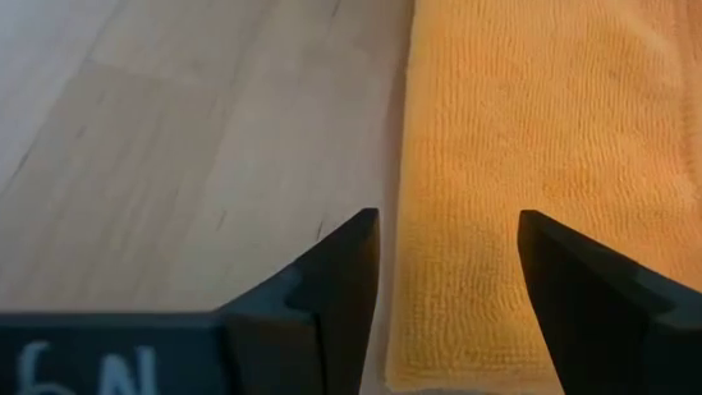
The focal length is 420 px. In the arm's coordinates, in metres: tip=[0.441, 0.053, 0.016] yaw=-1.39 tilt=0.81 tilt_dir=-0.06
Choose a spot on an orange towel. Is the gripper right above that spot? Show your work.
Orange towel: at (609, 99)
Where the gripper would land: (424, 249)
Error right in the picture ≈ 0.072 m
Error up in the picture ≈ 0.060 m
Picture right, in the arm's axes = (cos(yaw), sin(yaw)) = (cos(-1.39), sin(-1.39)) = (0.180, -0.984)
Picture up, in the arm's axes = (-sin(yaw), cos(yaw)) = (0.984, 0.180)
Move = error right * picture right + error up * picture up = 0.072 * (0.180, -0.984) + 0.060 * (0.984, 0.180) = (0.072, -0.060) m
New position = tip + move = (0.441, 0.053) + (0.072, -0.060) = (0.513, -0.007) m
Distance to move = sqrt(0.072^2 + (-0.060)^2) = 0.094 m
Lined up (within 0.02 m)? 0.094 >= 0.02, so no
